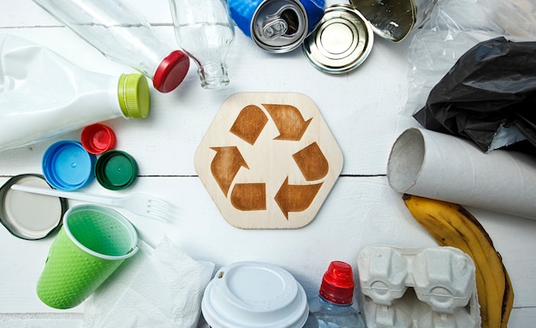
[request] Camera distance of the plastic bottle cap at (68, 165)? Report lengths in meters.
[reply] 0.467m
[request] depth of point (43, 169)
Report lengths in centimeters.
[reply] 45.8cm
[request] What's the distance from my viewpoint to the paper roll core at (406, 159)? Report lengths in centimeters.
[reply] 45.2cm
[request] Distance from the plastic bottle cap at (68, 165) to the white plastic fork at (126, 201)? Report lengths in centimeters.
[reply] 6.9cm
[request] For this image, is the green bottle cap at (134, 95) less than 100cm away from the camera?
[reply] yes
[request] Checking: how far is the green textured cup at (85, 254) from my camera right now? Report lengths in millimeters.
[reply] 408mm
